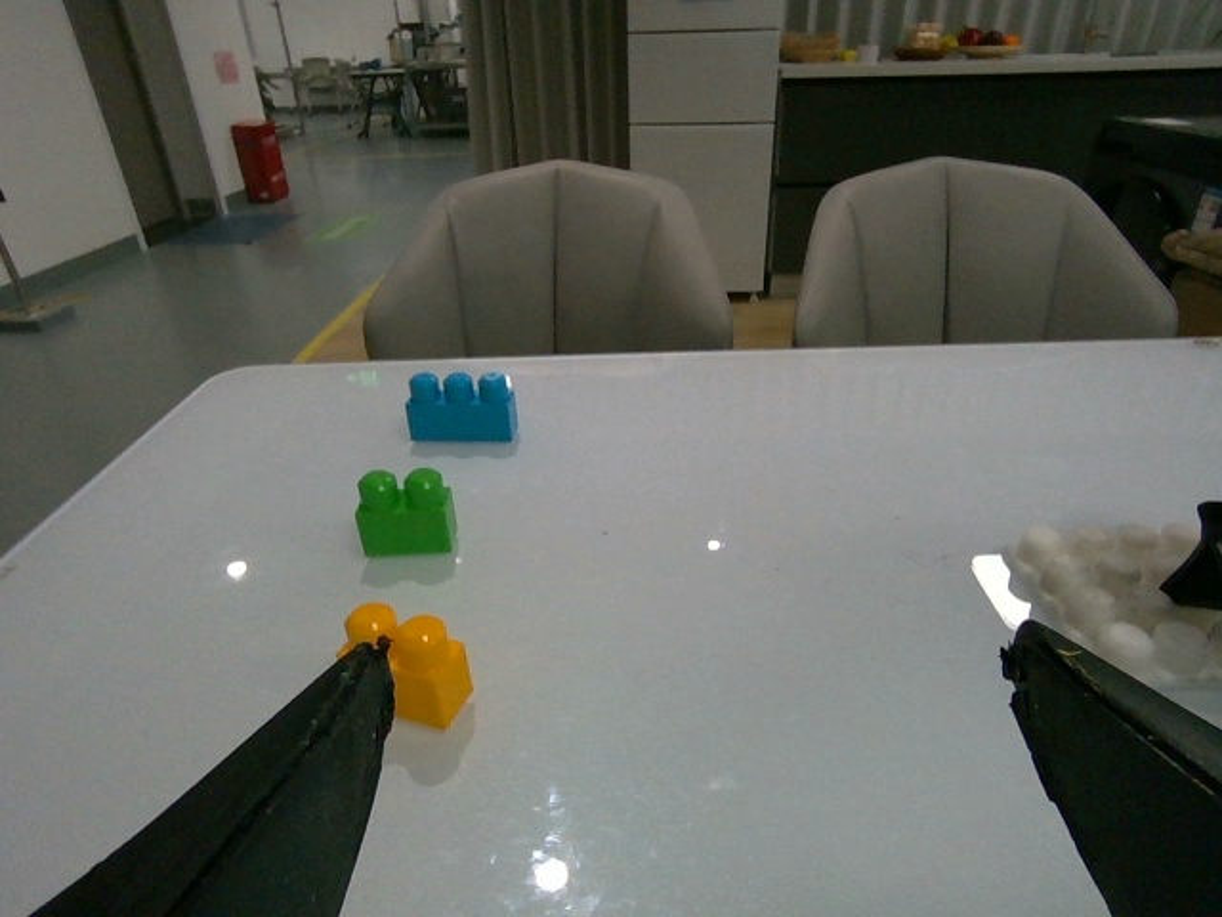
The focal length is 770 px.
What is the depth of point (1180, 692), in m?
0.409
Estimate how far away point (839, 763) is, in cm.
38.8
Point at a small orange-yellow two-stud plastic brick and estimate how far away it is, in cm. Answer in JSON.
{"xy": [430, 669], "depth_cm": 39.7}
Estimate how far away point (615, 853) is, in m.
0.349
